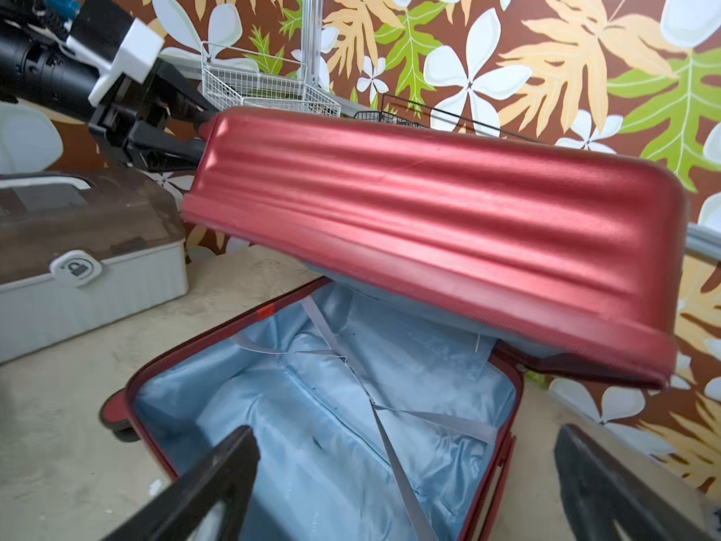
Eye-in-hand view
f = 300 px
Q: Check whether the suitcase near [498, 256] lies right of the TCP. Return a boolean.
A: True
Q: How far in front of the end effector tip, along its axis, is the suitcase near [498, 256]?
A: ~3.5 inches.
